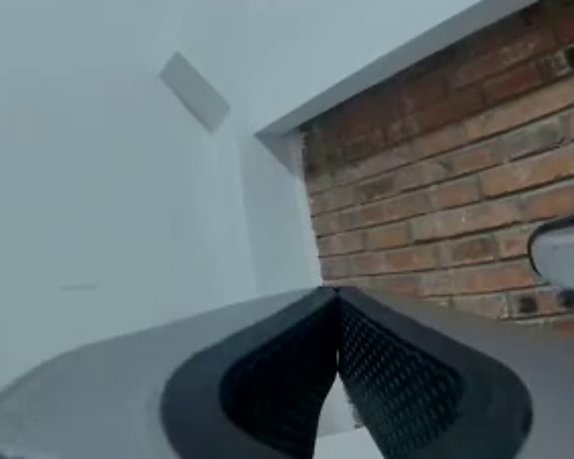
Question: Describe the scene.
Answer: A gripper with dark, textured finger pads points into a room, its fingertips close together. Beyond it are plain white surfaces with a small grey rectangle on the left, and exposed brickwork on the right. A pale, rounded object with a dark edge pokes in from the right side.

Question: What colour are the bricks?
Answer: Reddish brown and orange

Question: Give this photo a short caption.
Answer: Gripper facing a white and brick wall

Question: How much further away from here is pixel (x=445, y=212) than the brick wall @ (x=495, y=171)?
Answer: 0.094 meters behind.

